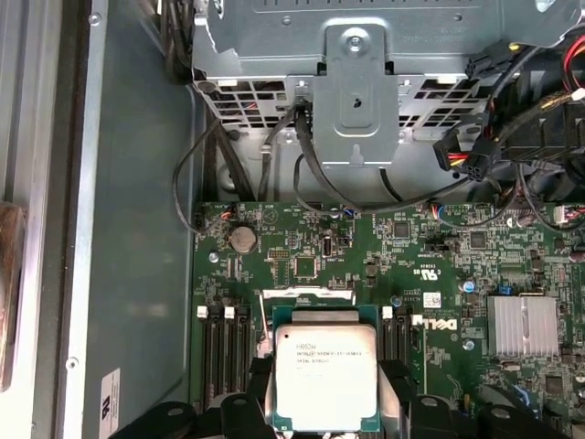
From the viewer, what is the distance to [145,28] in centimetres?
20.4

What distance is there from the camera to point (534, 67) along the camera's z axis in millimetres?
203

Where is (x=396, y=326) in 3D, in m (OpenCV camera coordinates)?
(0.077, 0.076, 0.269)

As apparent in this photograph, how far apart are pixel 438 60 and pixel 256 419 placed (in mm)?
208

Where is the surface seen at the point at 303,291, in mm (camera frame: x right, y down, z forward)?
(8, 52, 280)

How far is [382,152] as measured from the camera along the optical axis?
0.204 metres

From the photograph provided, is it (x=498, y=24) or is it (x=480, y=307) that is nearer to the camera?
(x=498, y=24)

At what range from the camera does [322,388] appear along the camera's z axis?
14.5 centimetres

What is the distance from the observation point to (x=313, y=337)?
0.148 meters

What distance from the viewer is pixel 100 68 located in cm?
14.6

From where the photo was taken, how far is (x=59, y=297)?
136mm

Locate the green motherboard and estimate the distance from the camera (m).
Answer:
[366, 265], 0.279 m

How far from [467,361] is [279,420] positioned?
0.607 ft

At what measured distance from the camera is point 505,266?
27.3 centimetres

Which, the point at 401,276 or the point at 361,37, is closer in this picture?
the point at 361,37

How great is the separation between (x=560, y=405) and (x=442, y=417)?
239 millimetres

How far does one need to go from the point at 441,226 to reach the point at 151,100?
0.222 meters

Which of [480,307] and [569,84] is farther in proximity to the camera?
[480,307]
